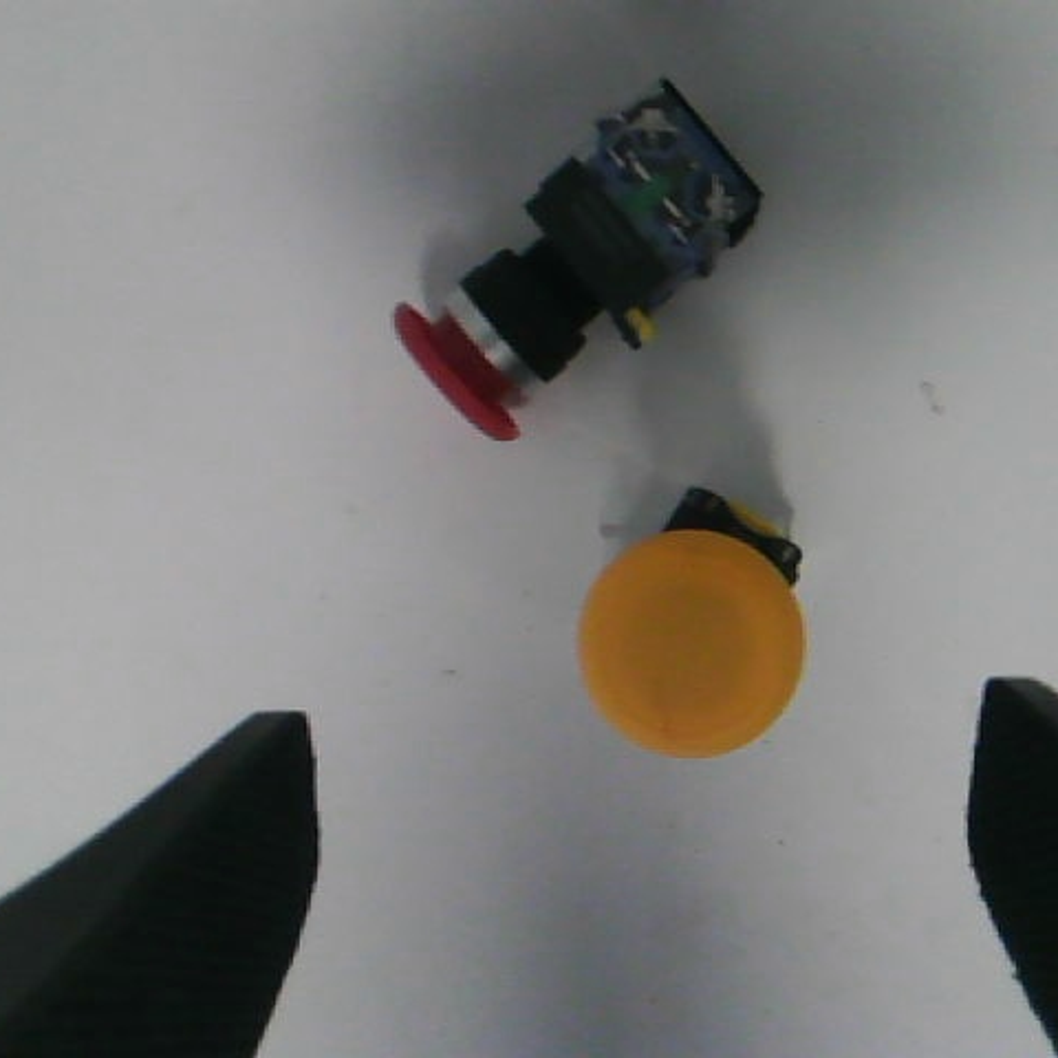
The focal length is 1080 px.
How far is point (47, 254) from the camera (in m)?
0.28
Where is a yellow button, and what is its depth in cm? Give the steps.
Location: (688, 627)
Endpoints: (580, 643), (803, 643)
Size in the image = 803 - 580 = 223 px
Actual size ≈ 3.8 cm
Depth = focal length × actual size / size in the image = 1080 × 3.8 / 223 = 18.4 cm
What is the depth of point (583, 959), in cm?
27.6
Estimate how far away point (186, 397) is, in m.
0.27
